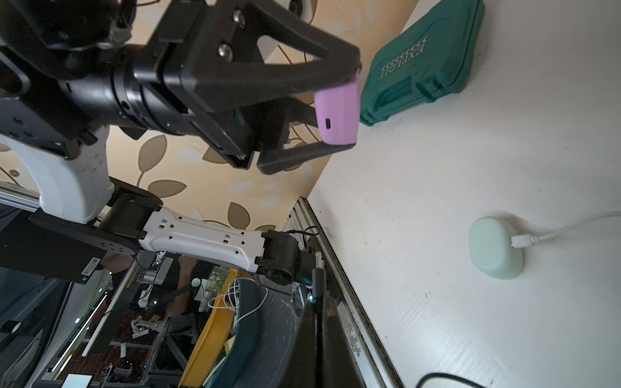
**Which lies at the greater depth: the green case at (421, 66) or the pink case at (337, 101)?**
The green case.

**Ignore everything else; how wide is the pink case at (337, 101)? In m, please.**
About 0.026 m.

